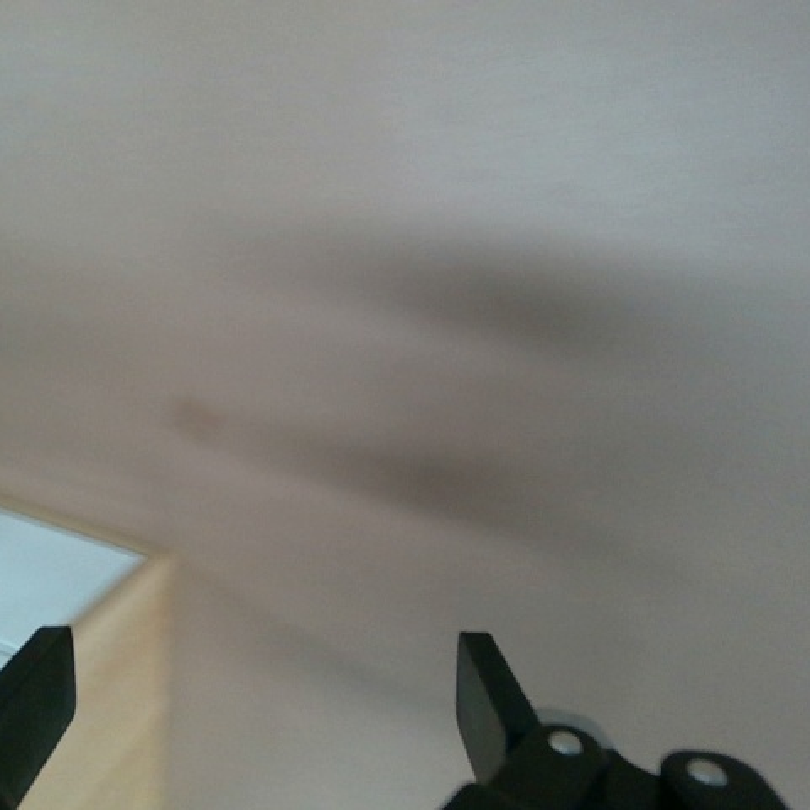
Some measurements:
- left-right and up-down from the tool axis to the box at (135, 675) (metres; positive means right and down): -0.099, 0.135
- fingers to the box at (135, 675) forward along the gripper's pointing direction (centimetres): 22.8
